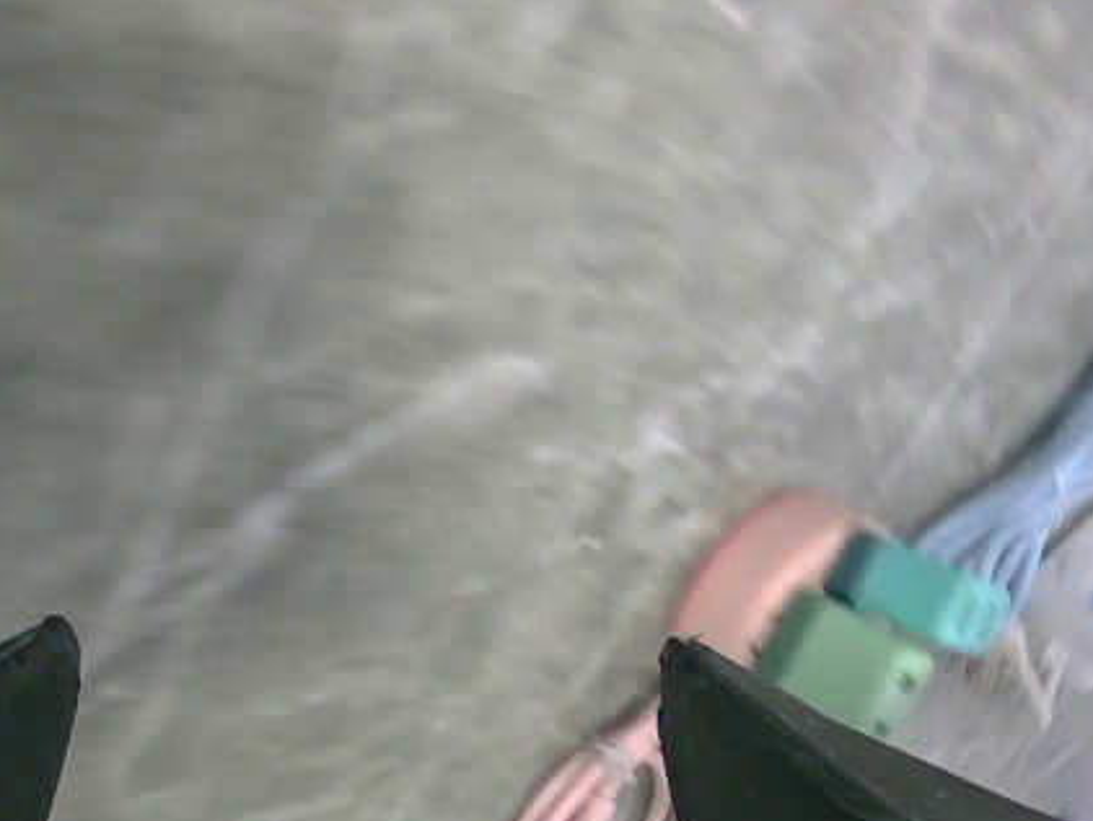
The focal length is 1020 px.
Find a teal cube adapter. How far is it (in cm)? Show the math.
Location: (931, 599)
Edges: (904, 631), (935, 559)
Apparent span = sqrt((935 - 904)^2 + (631 - 559)^2) = 78 px
Actual span ≈ 2.7 cm
Distance from the camera = focal length * actual span / apparent span = 1020 * 2.7 / 78 = 35.3 cm
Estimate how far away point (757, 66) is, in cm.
28.3
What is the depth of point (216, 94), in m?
0.207
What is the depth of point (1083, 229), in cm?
41.8
